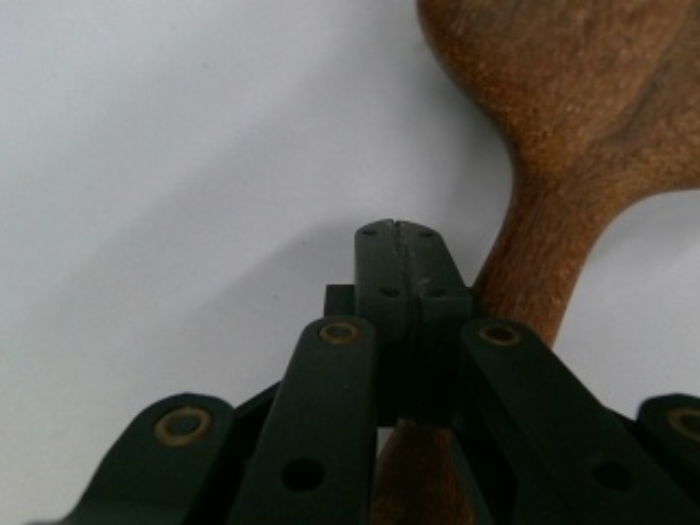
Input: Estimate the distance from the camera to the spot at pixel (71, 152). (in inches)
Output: 4.6
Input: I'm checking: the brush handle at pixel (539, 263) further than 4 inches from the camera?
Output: No.
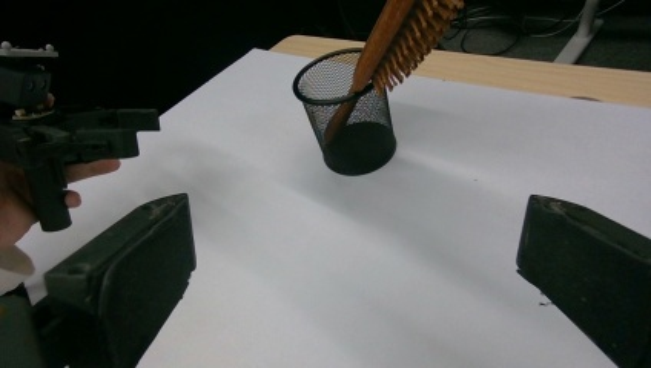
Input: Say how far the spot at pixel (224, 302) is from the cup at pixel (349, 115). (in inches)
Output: 7.8
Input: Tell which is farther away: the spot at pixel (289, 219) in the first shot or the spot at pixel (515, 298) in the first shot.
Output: spot at pixel (289, 219) in the first shot
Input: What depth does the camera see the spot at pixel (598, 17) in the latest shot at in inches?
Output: 56.1
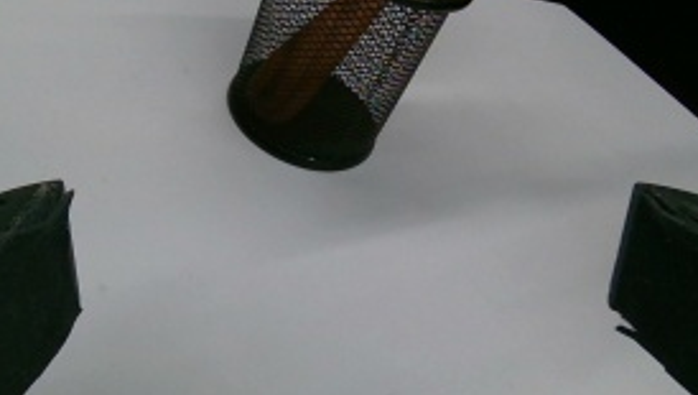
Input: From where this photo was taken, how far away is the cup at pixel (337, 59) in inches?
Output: 9.2
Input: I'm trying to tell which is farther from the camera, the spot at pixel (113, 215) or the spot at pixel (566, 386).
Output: spot at pixel (566, 386)
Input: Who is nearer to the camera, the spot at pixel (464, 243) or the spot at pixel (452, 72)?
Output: spot at pixel (464, 243)
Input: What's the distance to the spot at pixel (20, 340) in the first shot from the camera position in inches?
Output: 4.7
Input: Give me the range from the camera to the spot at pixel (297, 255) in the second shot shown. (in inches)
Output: 12.1
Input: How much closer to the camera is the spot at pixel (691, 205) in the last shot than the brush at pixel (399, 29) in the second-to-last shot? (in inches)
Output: 5.4
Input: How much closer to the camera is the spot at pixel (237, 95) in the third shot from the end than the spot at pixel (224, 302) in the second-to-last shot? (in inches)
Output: 7.1
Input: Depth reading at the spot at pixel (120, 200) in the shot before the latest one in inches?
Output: 17.5
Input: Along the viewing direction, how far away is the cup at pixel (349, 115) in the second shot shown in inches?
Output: 11.6
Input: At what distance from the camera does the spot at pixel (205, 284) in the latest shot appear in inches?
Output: 8.0
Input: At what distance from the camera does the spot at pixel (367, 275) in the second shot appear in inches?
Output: 10.8
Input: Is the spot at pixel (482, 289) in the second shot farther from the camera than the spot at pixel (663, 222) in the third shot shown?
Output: Yes.
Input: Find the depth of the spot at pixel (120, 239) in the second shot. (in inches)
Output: 2.5
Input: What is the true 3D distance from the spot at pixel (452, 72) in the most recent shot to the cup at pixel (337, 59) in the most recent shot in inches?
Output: 7.5
